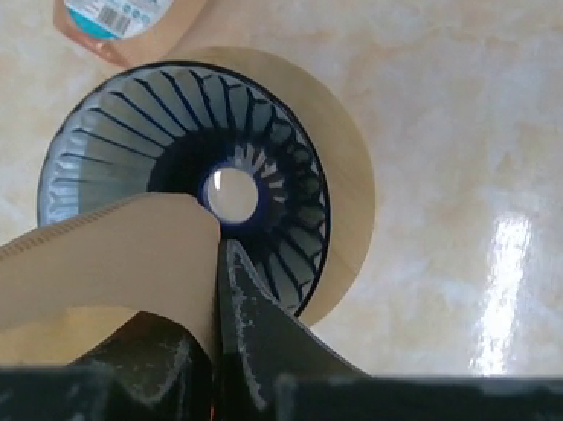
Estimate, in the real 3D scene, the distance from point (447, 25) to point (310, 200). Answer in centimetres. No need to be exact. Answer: Best guess: 22cm.
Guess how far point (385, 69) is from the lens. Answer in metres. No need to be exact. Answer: 0.36m, roughly.
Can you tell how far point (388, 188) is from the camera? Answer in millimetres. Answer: Point (388, 188) sits about 365mm away.
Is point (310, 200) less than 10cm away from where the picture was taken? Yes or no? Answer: no
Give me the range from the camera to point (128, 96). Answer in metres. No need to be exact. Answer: The camera is 0.18m from point (128, 96).
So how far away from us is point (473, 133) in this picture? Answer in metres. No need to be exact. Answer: 0.35m, roughly.
